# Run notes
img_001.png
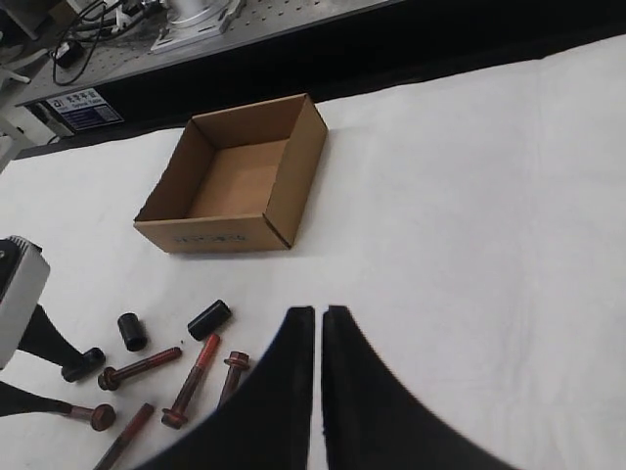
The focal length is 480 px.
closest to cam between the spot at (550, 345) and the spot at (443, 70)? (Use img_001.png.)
the spot at (550, 345)
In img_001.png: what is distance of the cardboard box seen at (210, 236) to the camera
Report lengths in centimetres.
approximately 43.5 centimeters
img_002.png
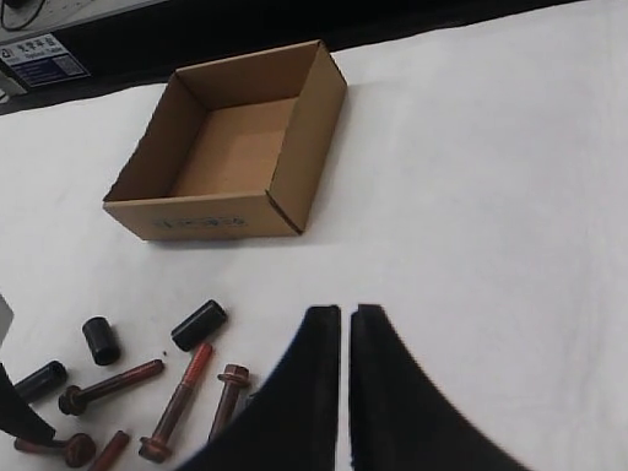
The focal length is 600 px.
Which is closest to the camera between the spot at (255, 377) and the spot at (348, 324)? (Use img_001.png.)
the spot at (255, 377)
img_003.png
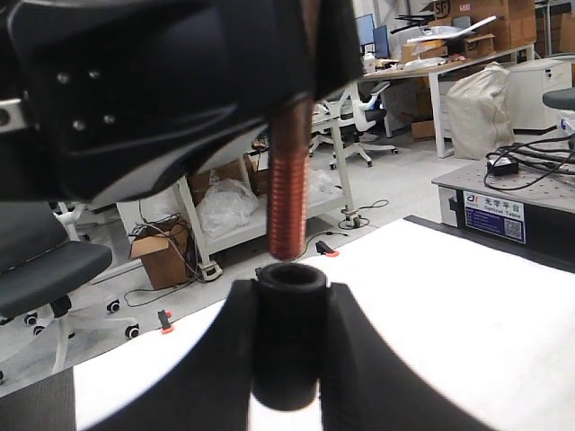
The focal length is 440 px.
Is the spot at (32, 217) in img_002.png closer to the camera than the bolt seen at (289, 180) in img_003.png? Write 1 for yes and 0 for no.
0
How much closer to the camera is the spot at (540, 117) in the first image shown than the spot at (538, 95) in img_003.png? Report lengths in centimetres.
338.2 centimeters
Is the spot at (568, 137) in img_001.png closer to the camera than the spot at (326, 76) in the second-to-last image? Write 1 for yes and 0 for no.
1
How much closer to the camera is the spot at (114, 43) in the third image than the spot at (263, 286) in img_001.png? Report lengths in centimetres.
31.0 centimeters
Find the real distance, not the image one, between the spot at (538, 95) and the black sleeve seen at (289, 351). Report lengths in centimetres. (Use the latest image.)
approximately 432.6 centimeters
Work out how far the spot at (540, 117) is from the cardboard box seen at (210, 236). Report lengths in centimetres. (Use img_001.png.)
approximately 29.9 centimeters
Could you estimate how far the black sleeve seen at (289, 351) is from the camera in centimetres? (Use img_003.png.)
approximately 10.7 centimeters
